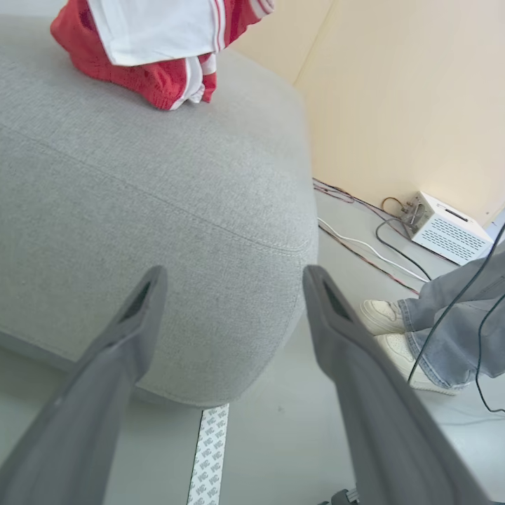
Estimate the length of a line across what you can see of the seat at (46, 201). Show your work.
Physical size: about 34.4 cm
Edge pixels: (18, 351), (72, 68)
Size in pixels = sqrt((72 - 18)^2 + (351 - 68)^2) = 288 px
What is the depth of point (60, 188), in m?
0.311
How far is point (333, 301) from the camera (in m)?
0.097
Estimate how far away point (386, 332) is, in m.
0.849
